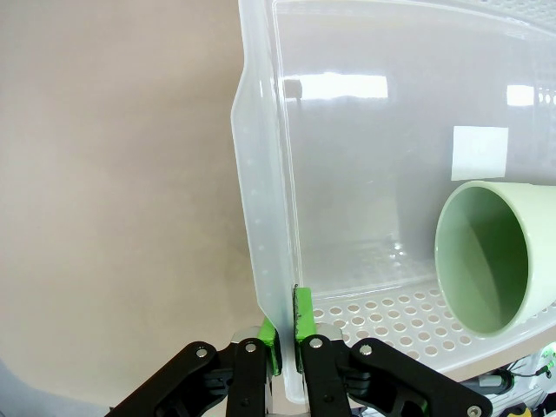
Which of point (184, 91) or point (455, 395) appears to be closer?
point (455, 395)

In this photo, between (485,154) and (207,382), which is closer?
(207,382)

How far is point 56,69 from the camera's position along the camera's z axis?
0.164 metres

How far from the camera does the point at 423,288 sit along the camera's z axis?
0.214m

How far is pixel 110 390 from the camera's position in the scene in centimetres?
26.6

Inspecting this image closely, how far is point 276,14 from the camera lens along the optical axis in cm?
15.7

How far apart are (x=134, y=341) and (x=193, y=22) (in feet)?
0.820

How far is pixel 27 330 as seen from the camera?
245 millimetres

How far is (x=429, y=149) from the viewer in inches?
7.46

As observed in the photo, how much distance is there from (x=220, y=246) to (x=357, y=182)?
9.9 centimetres

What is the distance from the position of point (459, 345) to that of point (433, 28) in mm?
201

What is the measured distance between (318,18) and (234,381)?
183 millimetres

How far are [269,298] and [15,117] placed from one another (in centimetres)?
23.4

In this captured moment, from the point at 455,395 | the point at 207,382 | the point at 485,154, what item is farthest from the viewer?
the point at 485,154

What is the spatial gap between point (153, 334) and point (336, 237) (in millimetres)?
168

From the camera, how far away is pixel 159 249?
8.19 inches

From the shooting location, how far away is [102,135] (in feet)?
0.595

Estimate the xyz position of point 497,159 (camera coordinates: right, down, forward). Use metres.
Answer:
(0.164, -0.040, 0.192)

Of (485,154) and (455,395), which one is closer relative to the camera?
(455,395)

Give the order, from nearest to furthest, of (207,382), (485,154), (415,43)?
(207,382)
(415,43)
(485,154)

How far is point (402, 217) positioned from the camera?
206mm

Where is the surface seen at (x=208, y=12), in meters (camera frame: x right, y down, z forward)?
(-0.041, -0.118, 0.157)

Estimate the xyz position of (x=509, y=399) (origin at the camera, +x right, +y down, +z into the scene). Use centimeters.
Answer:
(57.5, 46.2, 52.4)
